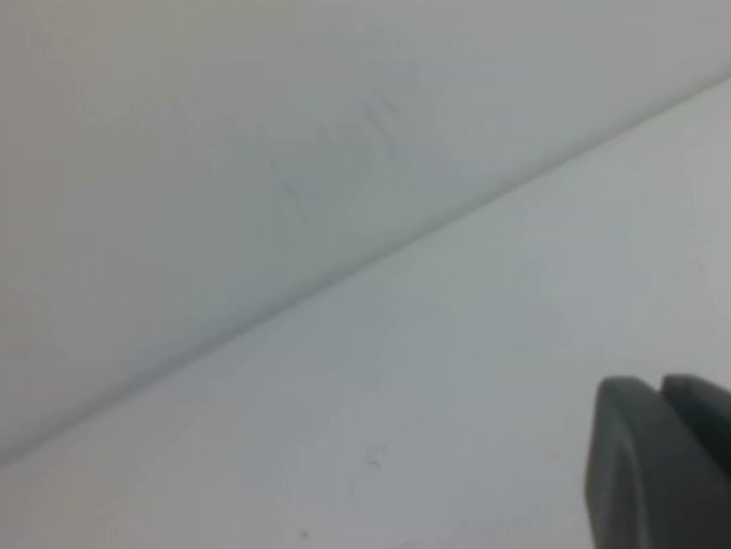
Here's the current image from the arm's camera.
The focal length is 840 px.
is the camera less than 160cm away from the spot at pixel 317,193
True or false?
true
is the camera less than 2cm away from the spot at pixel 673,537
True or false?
false
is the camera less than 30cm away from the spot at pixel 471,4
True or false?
false
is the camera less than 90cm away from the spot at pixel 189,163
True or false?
true
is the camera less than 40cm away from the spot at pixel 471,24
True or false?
false
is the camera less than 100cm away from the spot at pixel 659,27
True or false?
true
